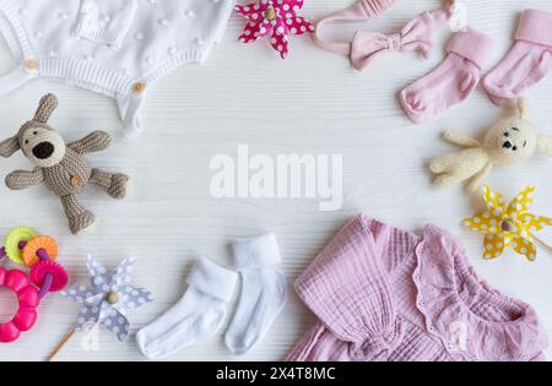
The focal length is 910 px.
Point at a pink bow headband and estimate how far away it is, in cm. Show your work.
Location: (399, 39)
Endpoints: (351, 56), (449, 17)
Size in pixels = √((449 − 351)² + (56 − 17)²) = 105 px
Real size ≈ 9.5 cm
Distance = focal length × real size ÷ size in pixels = 910 × 9.5 ÷ 105 = 82.3 cm
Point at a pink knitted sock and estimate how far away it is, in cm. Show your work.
Location: (448, 77)
Endpoints: (410, 118), (487, 37)
Size in pixels = √((487 − 410)² + (118 − 37)²) = 112 px
Real size ≈ 10.1 cm
Distance = focal length × real size ÷ size in pixels = 910 × 10.1 ÷ 112 = 82.1 cm
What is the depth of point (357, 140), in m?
0.820
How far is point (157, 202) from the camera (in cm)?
81.2
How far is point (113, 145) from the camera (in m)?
0.813
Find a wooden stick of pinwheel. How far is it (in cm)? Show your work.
Location: (71, 333)
Endpoints: (48, 358), (115, 293)
Size in pixels = √((115 − 48)² + (358 − 293)²) = 93 px
Real size ≈ 8.1 cm
Distance = focal length × real size ÷ size in pixels = 910 × 8.1 ÷ 93 = 79.3 cm
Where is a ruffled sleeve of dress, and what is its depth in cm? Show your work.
Location: (350, 287)
Endpoints: (341, 229), (358, 344)
Size in pixels = √((358 − 341)² + (344 − 229)²) = 116 px
Real size ≈ 10.1 cm
Distance = focal length × real size ÷ size in pixels = 910 × 10.1 ÷ 116 = 79.2 cm
